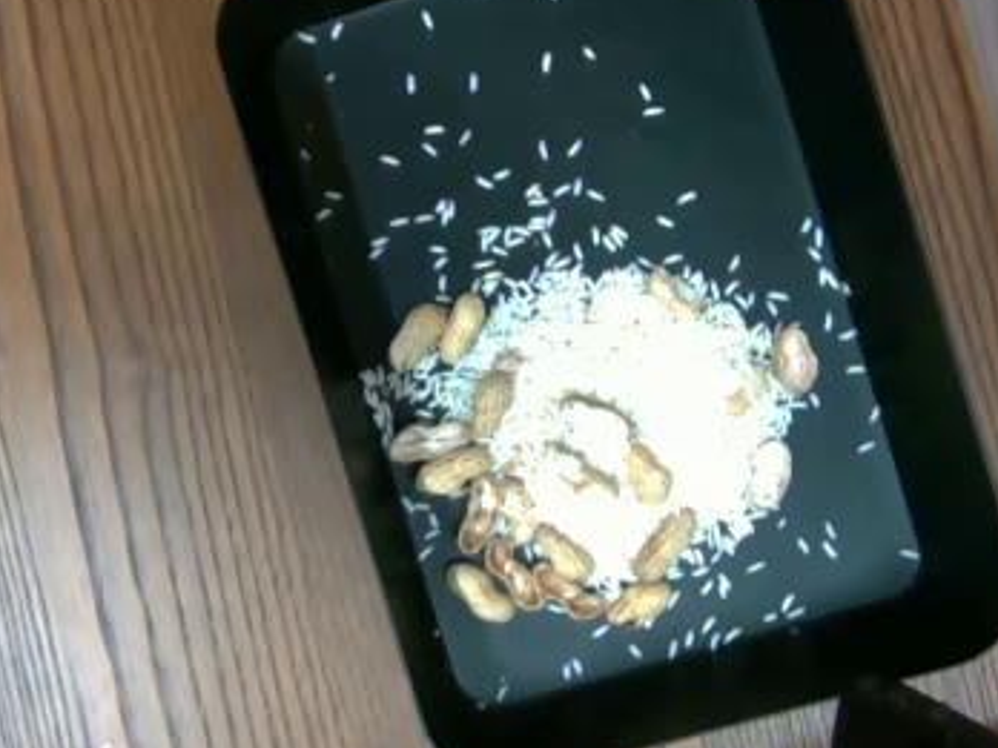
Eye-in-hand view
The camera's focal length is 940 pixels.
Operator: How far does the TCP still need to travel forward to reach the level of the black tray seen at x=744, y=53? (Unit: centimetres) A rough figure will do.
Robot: Approximately 26 cm.
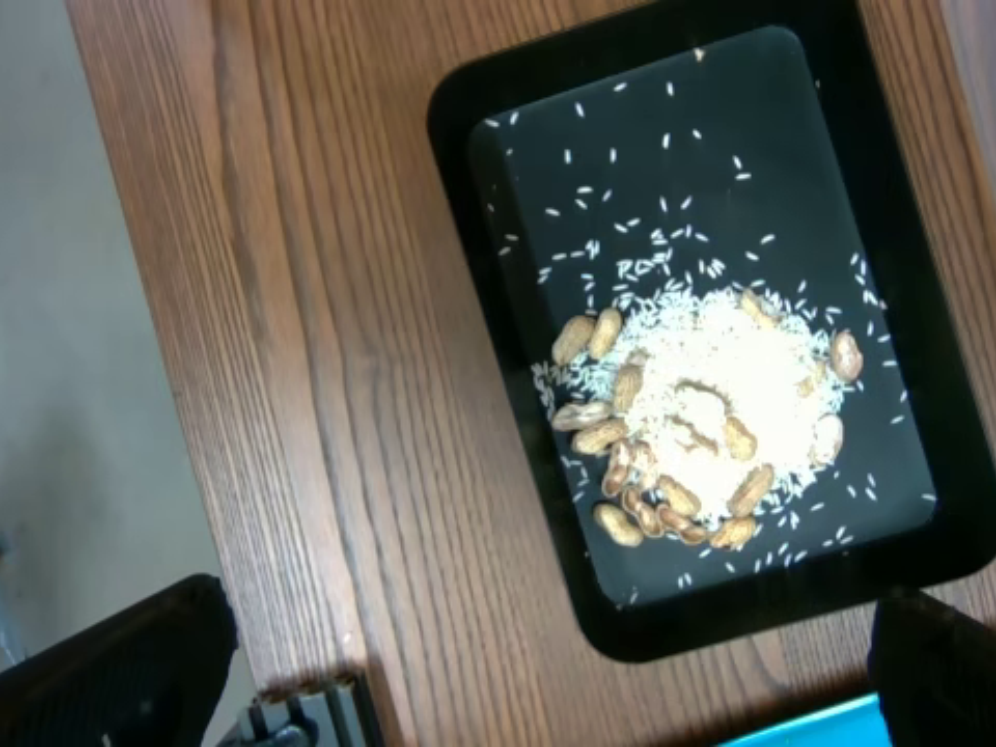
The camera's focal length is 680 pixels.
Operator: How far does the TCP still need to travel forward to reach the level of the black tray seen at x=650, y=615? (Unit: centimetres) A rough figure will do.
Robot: Approximately 17 cm.
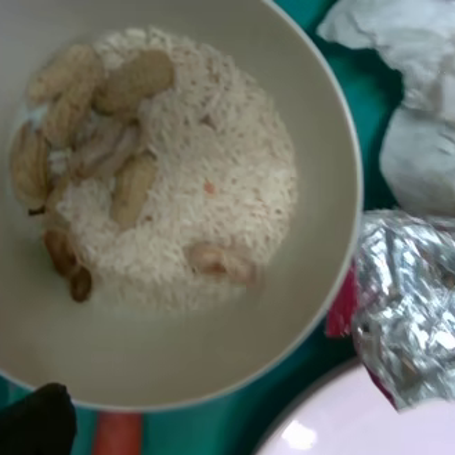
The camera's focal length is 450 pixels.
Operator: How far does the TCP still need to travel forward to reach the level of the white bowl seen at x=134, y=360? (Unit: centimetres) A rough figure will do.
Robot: Approximately 5 cm.
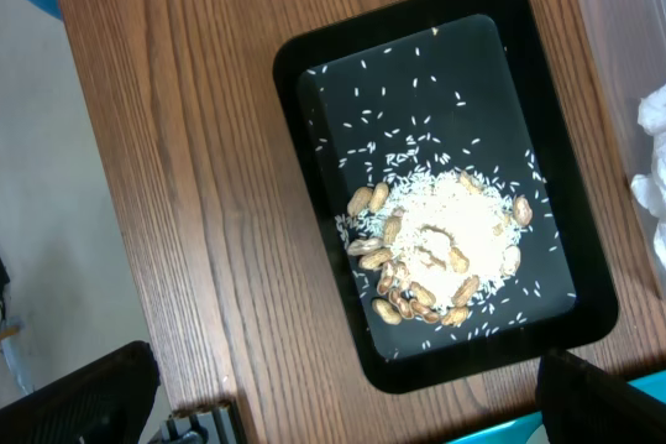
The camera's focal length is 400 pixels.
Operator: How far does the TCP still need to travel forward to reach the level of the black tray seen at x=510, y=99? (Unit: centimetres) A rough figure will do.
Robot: Approximately 26 cm.
